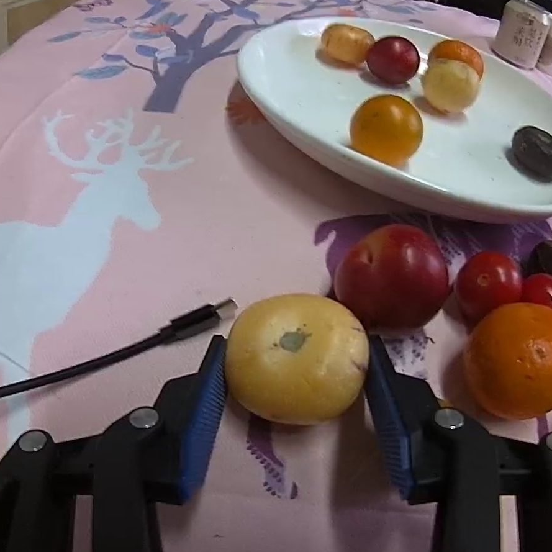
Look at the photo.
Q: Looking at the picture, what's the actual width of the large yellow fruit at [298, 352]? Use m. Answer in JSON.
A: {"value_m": 0.040}
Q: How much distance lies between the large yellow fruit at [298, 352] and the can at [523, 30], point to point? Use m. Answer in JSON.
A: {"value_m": 0.491}
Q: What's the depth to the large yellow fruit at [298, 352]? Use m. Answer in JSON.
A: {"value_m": 0.102}
